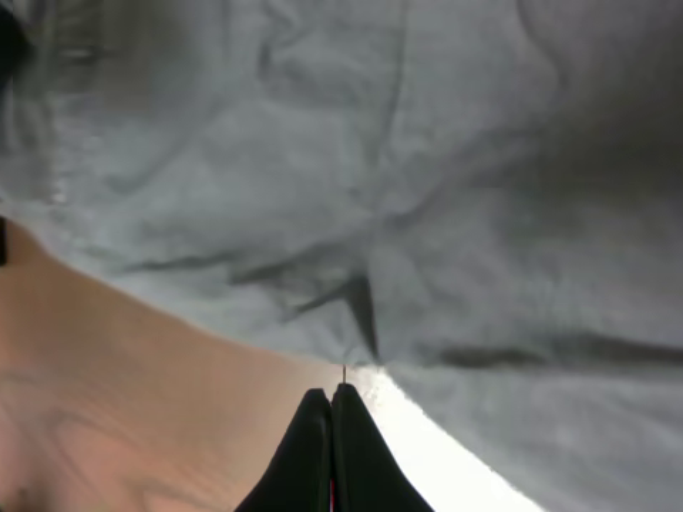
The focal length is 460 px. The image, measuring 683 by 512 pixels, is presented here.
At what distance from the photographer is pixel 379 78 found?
17.6cm

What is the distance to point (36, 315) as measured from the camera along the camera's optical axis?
0.344 meters

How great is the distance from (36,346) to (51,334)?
0.100 ft

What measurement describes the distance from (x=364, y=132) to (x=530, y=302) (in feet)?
0.289

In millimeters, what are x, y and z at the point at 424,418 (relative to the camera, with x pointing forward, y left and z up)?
(193, -34, -68)

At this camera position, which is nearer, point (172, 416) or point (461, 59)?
point (461, 59)

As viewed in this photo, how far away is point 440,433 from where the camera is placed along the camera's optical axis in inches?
7.52

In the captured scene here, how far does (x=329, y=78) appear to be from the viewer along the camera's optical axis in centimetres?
18.5

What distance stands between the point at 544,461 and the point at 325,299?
104 millimetres

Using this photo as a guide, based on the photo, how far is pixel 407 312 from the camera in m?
0.186

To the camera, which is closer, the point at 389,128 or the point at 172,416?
the point at 389,128

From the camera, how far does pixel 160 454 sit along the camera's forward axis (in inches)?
11.73

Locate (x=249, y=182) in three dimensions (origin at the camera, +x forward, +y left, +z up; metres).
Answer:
(0.213, 0.043, 0.034)

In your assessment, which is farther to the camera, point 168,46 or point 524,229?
point 168,46

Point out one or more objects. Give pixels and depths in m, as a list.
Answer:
- grey cloth (488,185): 0.165 m

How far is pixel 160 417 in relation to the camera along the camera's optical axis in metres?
0.290

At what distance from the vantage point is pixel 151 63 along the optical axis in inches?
9.05

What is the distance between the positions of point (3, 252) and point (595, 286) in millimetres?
399
